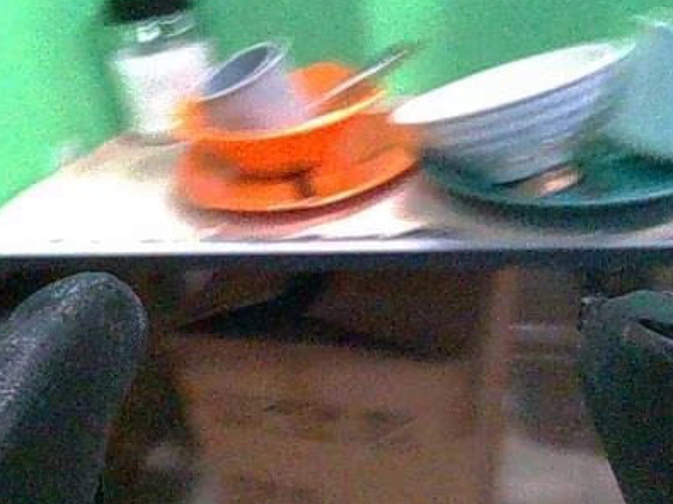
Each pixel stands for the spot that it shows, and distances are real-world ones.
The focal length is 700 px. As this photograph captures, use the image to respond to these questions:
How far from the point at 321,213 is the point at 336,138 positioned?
2.79 inches

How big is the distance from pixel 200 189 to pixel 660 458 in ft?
1.666

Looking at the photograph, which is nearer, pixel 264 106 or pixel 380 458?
pixel 264 106

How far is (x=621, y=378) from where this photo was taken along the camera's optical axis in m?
0.089

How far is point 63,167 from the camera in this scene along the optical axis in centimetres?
69.2

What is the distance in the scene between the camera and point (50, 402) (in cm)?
7.0

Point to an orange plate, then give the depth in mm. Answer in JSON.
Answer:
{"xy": [295, 176], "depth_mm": 563}

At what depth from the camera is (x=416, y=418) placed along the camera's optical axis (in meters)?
0.684

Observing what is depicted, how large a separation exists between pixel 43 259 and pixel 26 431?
1.680 ft

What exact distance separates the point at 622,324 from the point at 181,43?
682 millimetres

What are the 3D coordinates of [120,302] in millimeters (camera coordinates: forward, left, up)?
(94, 30, -7)

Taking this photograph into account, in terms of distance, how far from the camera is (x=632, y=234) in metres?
0.431

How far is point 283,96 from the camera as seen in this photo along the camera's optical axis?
54.9 cm

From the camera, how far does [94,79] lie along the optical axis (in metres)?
0.730

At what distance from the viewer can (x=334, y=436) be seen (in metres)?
0.735

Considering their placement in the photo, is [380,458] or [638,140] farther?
[380,458]

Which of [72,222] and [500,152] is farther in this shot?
[72,222]

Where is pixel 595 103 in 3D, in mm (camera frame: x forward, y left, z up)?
(455, -165, 96)
